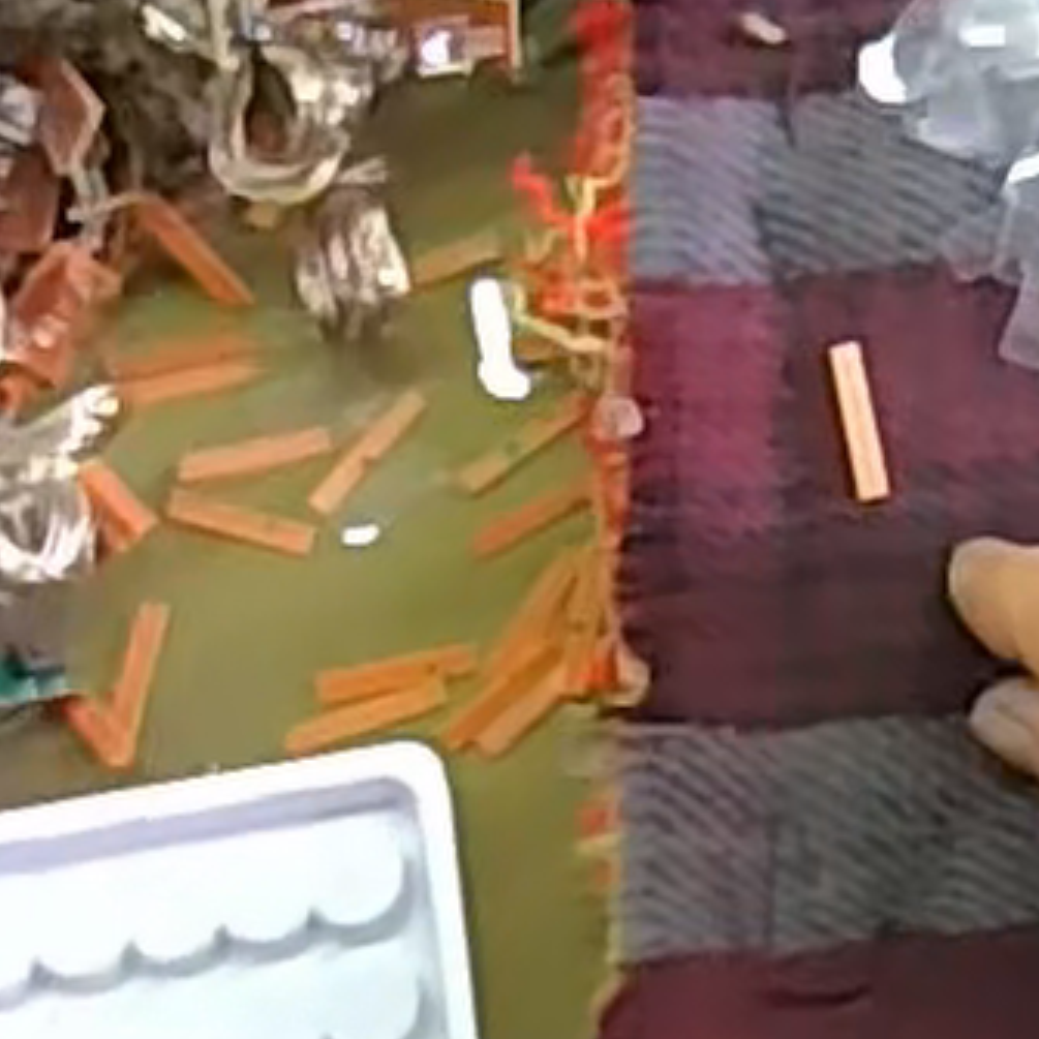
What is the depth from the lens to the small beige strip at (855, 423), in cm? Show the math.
Edges: (839, 341), (875, 504)
True span across the line of sight ≈ 2.2 cm
Apparent span = sqrt((875 - 839)^2 + (504 - 341)^2) = 167 px
Focal length ≈ 2420 px
Distance from the camera = focal length * true span / apparent span = 2420 * 2.2 / 167 = 31.9 cm
